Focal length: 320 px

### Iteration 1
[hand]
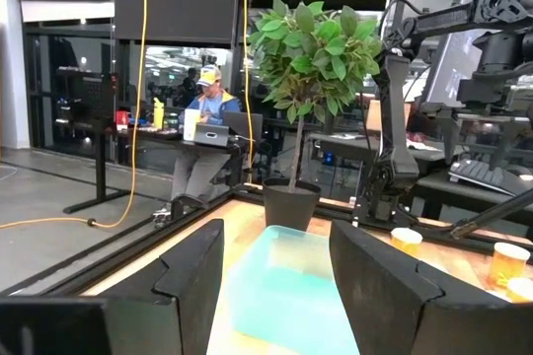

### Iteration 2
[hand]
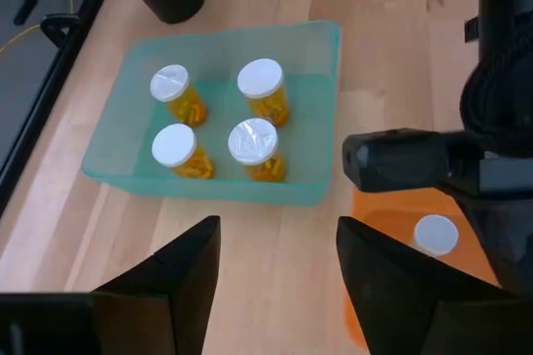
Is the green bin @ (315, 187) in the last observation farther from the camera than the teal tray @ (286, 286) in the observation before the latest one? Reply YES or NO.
NO


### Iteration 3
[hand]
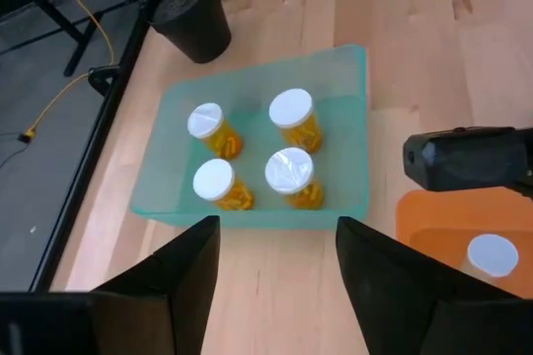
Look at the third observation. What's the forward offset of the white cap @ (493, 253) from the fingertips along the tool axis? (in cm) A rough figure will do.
8

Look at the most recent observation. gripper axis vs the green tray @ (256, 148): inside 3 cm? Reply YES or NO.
NO

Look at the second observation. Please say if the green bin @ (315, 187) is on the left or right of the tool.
right

